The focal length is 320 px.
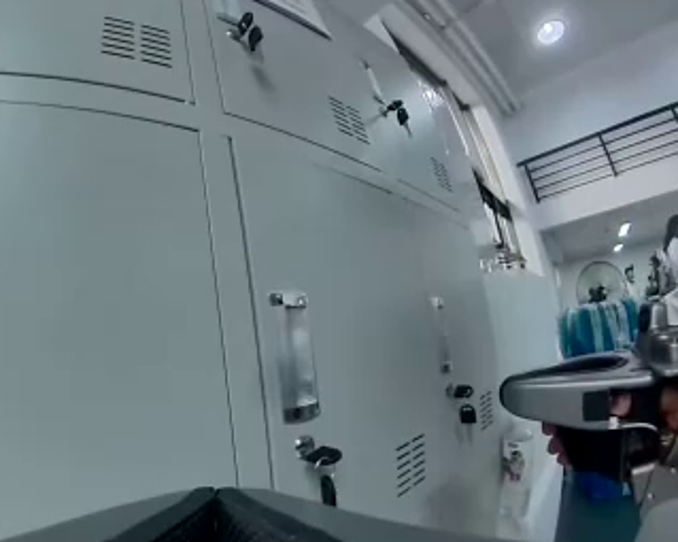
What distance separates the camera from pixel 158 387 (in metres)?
0.166

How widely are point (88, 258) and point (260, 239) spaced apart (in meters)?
0.140

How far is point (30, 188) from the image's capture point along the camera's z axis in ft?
0.448

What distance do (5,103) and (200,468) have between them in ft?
0.964

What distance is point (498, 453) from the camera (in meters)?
0.616

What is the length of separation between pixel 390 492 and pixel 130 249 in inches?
13.90

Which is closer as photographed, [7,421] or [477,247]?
[7,421]

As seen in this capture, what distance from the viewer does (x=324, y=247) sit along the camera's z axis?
326mm

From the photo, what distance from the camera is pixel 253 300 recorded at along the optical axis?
24.3 centimetres

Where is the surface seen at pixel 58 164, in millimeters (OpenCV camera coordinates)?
(-171, -81, 154)

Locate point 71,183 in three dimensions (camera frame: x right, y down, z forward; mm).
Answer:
(-163, -66, 158)

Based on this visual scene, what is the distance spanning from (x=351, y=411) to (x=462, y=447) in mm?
292

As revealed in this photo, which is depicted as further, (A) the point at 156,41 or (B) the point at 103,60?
(A) the point at 156,41

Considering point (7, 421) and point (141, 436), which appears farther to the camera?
point (141, 436)

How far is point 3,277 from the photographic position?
0.368 feet

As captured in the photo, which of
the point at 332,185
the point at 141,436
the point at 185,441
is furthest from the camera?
the point at 332,185

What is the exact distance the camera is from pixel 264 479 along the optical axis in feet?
0.672

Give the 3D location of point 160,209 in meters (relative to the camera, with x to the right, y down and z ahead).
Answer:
(-0.121, -0.048, 0.203)

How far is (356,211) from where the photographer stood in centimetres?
39.0

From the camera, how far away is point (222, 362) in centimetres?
20.6

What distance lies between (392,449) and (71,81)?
458 millimetres

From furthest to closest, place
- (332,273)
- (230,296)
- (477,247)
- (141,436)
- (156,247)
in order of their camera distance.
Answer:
(477,247)
(332,273)
(230,296)
(156,247)
(141,436)

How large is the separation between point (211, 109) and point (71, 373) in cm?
25.5
